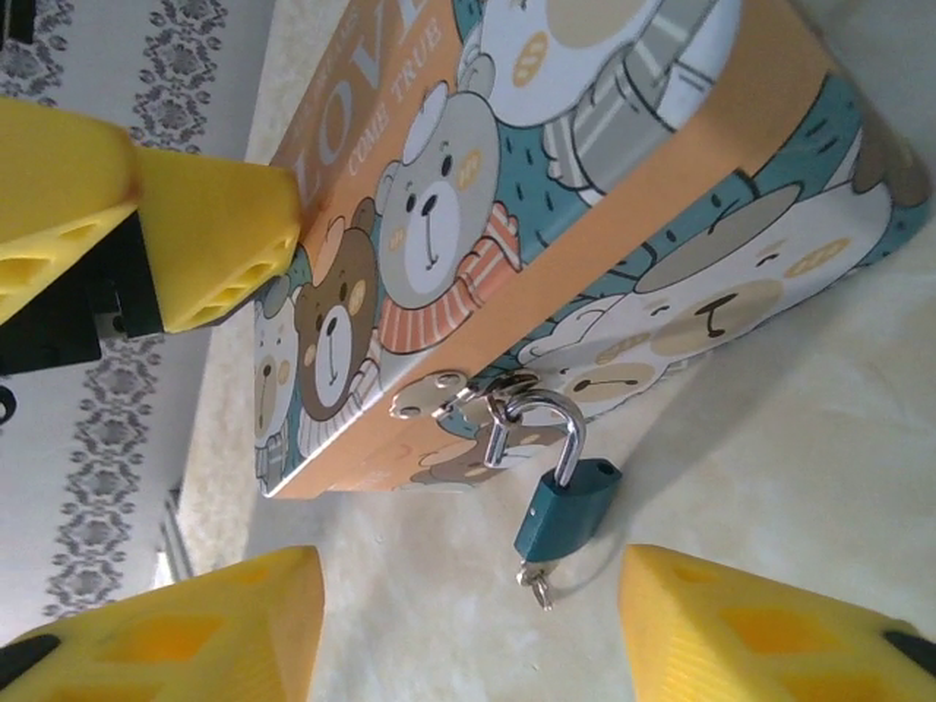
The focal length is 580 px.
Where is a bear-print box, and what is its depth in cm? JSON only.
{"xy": [571, 190], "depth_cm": 8.2}
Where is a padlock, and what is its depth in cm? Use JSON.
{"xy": [574, 496], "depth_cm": 14.0}
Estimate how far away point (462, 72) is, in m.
0.11
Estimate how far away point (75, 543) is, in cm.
64.2
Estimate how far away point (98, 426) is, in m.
0.64
